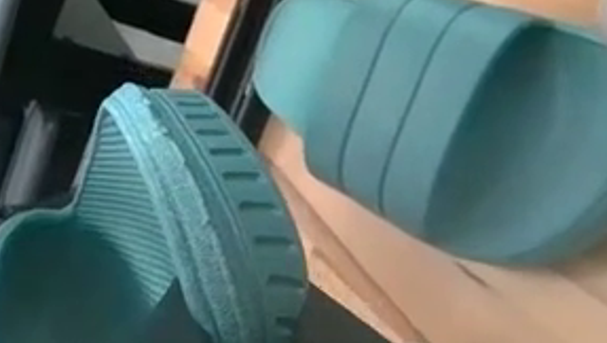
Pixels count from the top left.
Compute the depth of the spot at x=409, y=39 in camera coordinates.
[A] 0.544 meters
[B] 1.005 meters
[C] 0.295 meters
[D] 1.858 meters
C
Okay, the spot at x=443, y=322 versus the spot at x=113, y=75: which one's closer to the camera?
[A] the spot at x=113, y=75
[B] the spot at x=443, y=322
B
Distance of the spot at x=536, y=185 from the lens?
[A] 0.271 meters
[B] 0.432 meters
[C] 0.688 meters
A
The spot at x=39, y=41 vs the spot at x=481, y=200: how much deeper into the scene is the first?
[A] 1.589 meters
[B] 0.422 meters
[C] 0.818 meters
B
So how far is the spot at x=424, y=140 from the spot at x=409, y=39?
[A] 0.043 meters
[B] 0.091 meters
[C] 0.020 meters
A
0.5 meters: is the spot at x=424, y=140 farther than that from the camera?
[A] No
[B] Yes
A
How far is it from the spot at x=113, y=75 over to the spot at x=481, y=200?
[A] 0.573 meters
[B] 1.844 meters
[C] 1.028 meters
A
